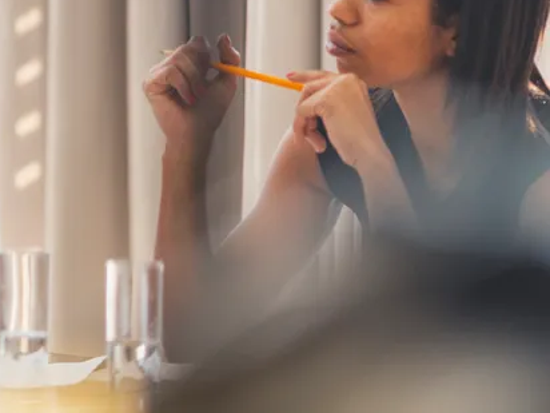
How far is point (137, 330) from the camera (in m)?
3.55
